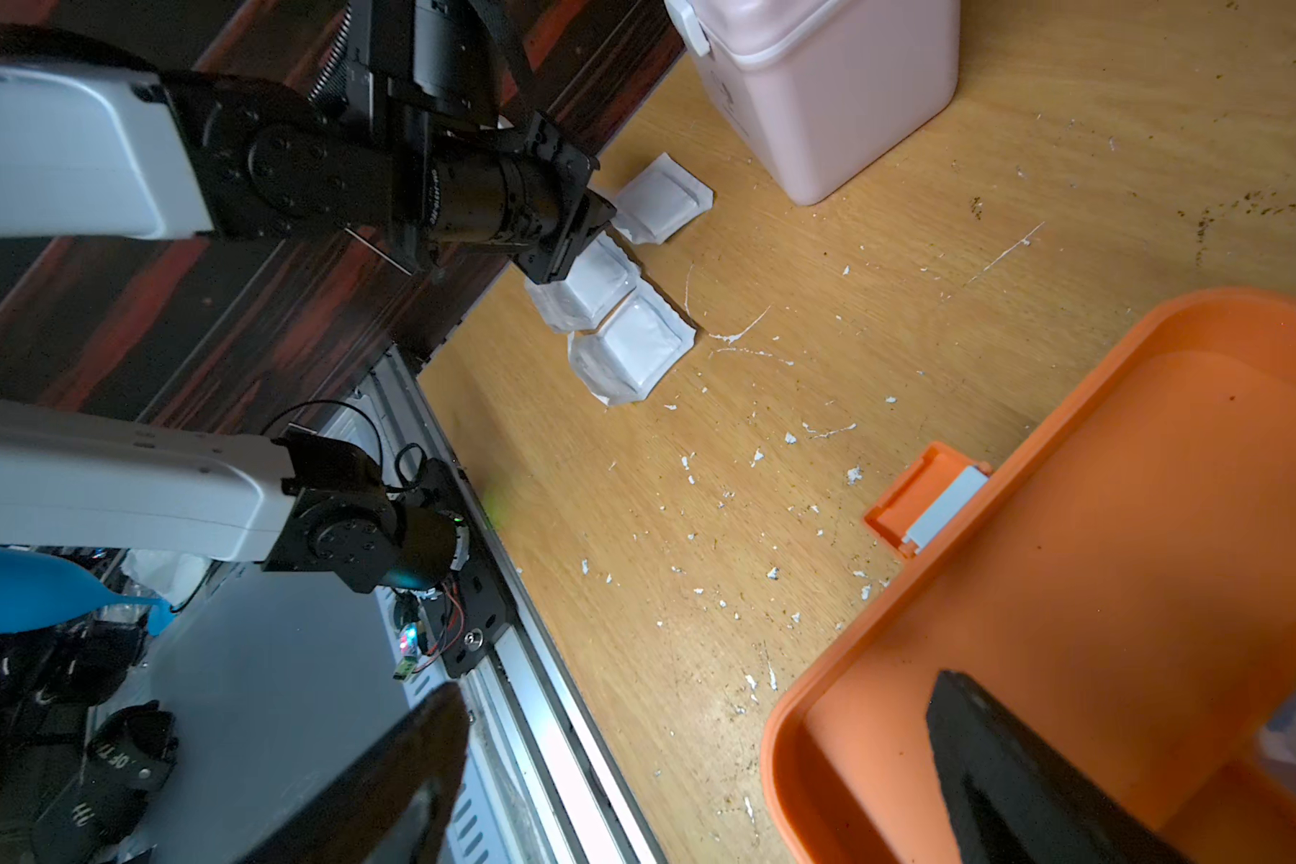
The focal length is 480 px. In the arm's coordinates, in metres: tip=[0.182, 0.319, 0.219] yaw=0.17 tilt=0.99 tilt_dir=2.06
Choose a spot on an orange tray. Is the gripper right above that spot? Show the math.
Orange tray: pixel (1146, 580)
Going straight down, the gripper lands at: (801, 695)
Error right in the picture ≈ 0.109 m
Error up in the picture ≈ 0.032 m
Picture right, in the arm's axes = (cos(yaw), sin(yaw)) = (cos(0.17), sin(0.17)) = (0.986, 0.169)
Picture up, in the arm's axes = (-sin(yaw), cos(yaw)) = (-0.169, 0.986)
Move = error right · picture right + error up · picture up = 0.109 · (0.986, 0.169) + 0.032 · (-0.169, 0.986) = (0.102, 0.050) m
New position = tip + move = (0.182, 0.319) + (0.102, 0.050) = (0.284, 0.369) m
Length of the move = √(0.102² + 0.050²) = 0.114 m
Lined up (within 0.02 m)? 0.114 ≥ 0.02, so no
